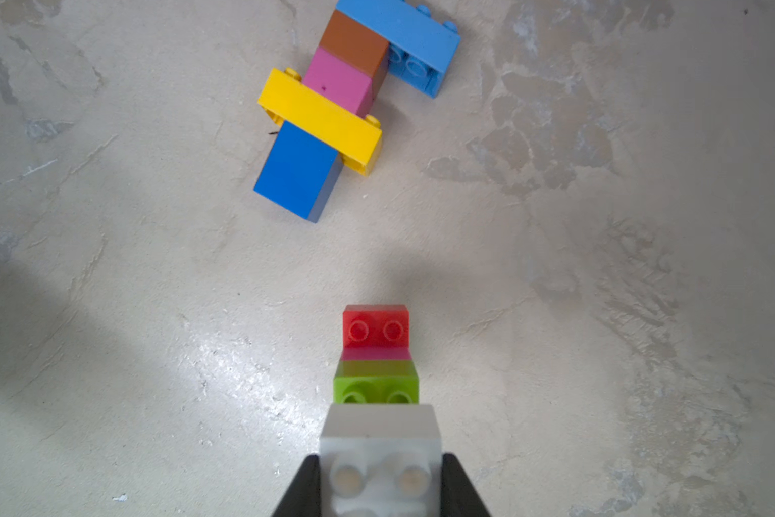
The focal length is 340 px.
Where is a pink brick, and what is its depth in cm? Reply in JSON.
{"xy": [332, 78], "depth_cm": 17.6}
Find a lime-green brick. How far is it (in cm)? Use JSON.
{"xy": [369, 381], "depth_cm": 13.6}
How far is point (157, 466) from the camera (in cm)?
22.6
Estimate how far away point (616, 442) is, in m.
0.233
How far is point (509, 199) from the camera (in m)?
0.216
